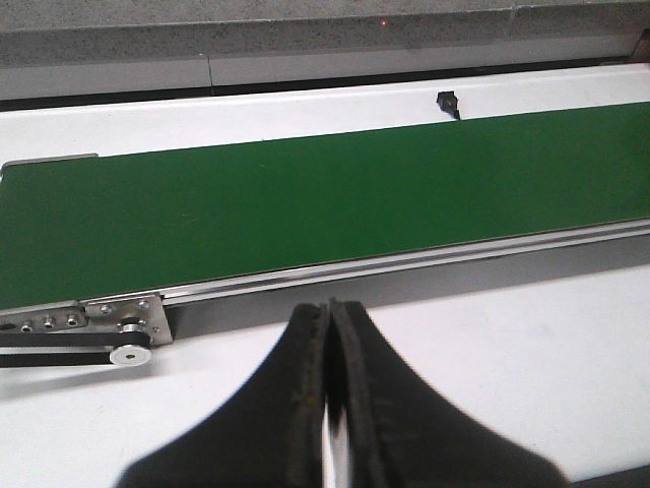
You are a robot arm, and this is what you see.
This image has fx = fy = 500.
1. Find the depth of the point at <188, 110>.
It's about 602 mm away.
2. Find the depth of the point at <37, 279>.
It's about 351 mm away.
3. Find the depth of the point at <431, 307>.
It's about 430 mm away.
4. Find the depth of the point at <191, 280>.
It's about 356 mm away.
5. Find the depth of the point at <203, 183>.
It's about 421 mm away.
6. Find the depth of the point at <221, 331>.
It's about 406 mm away.
